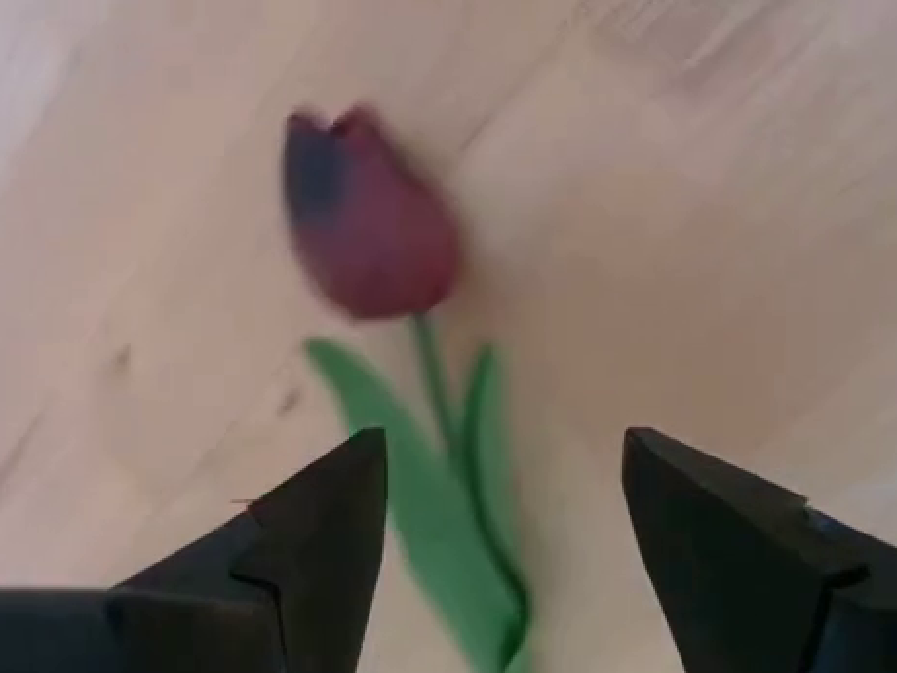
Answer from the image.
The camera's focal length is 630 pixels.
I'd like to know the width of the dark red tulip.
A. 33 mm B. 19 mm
A
